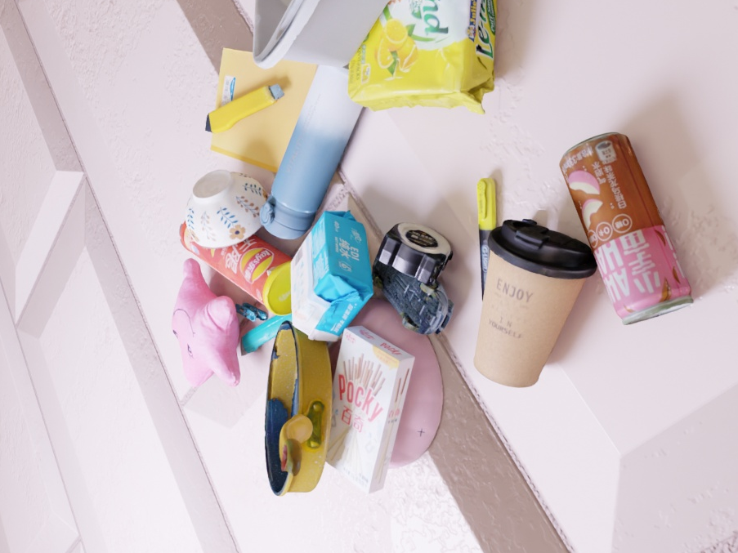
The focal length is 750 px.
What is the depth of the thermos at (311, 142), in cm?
86.3
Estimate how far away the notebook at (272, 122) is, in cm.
98.1
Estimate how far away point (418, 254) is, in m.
0.74
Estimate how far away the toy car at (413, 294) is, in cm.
78.4
